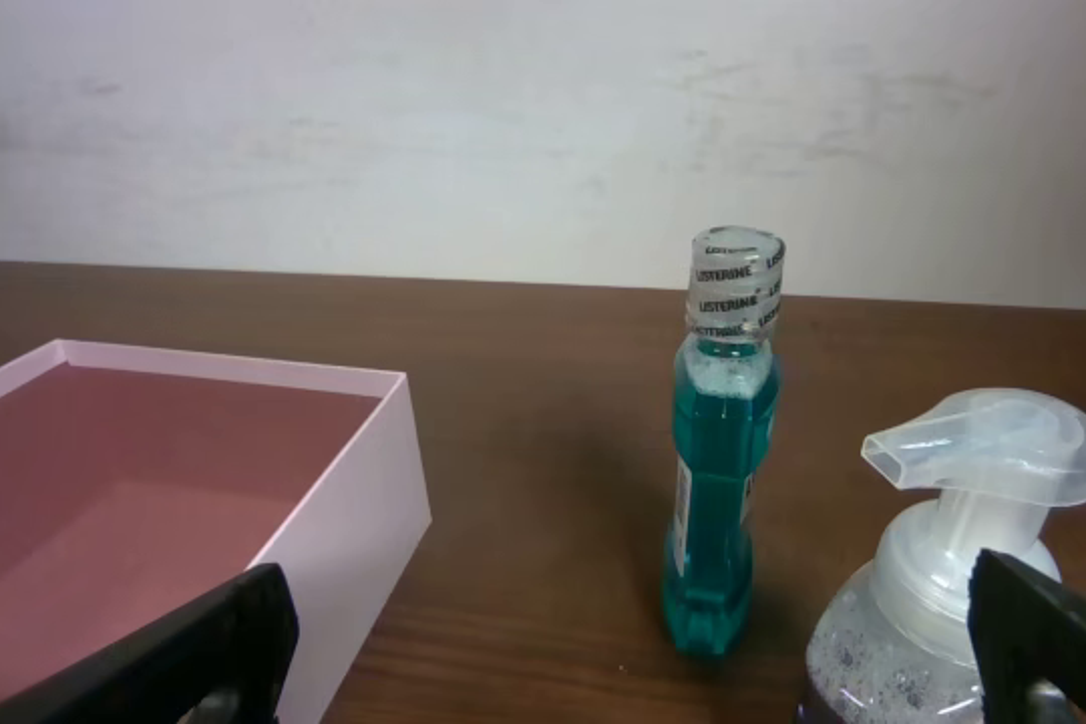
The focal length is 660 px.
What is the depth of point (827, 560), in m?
0.329
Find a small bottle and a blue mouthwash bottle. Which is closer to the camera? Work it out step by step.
Small bottle: pixel (1002, 445), depth ≈ 13.8 cm
Blue mouthwash bottle: pixel (725, 363), depth ≈ 21.6 cm
Compare the depths: 13.8 < 21.6
Answer: small bottle
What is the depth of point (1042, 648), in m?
0.071
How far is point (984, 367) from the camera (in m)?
0.499
